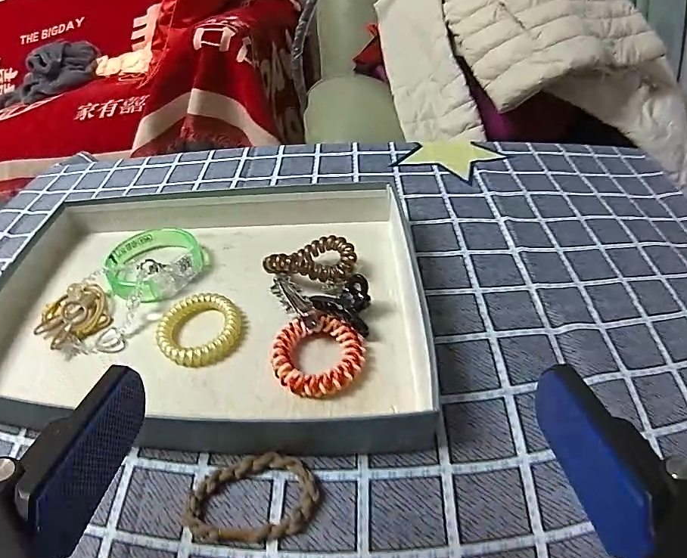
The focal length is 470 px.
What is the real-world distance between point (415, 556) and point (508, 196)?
325 millimetres

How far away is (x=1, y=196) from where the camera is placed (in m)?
1.049

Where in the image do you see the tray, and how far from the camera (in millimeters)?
[291,432], 201 millimeters

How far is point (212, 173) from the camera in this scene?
1.497ft

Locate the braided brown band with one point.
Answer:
(253, 497)

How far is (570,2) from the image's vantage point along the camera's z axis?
0.589 m

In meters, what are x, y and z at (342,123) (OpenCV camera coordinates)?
(-0.002, -0.251, 0.724)

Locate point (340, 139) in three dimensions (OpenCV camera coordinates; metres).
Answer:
(-0.004, -0.215, 0.697)

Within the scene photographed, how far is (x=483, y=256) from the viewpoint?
33.8 cm

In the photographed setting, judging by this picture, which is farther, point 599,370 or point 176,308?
point 176,308

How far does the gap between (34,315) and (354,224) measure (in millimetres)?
264

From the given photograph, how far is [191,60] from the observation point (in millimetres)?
867

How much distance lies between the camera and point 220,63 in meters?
0.872

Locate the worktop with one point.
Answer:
(617, 296)

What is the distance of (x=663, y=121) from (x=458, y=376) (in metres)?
0.727

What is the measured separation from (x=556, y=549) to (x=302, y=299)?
0.668 feet

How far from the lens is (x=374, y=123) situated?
2.314 feet

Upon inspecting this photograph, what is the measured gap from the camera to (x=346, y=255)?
0.310m

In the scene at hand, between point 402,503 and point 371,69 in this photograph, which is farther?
point 371,69

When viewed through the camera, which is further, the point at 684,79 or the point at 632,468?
the point at 684,79
